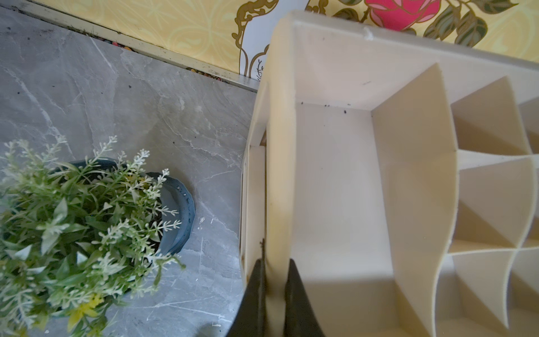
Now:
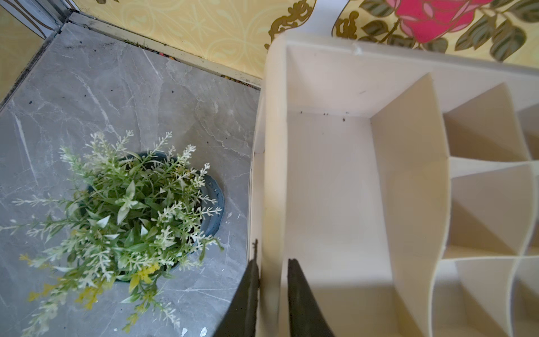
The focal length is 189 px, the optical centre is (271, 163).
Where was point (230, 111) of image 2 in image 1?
[199, 107]
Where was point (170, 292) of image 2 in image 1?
[138, 310]
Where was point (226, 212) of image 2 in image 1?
[198, 217]
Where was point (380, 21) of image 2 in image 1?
[350, 9]
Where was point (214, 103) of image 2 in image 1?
[180, 99]
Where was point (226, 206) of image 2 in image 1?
[198, 211]
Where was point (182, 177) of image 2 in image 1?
[134, 187]
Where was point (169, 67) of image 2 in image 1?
[125, 59]
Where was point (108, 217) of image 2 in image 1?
[29, 247]
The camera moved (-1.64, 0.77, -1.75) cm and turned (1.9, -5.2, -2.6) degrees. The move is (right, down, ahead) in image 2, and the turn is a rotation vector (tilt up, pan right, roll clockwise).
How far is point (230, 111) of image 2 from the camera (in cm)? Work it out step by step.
Match in image 1: (199, 107)
Lens distortion: small
With the camera's turn undone = (199, 107) rotated by (-1.9, 5.2, 2.6) degrees = (221, 113)
Parallax in x = 221 - 230 = -9 px, too small to triangulate
Estimated depth: about 38.9 cm
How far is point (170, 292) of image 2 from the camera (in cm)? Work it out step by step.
Match in image 1: (138, 310)
Lens distortion: small, but non-square pixels can throw off triangulation
Estimated depth: about 30.2 cm
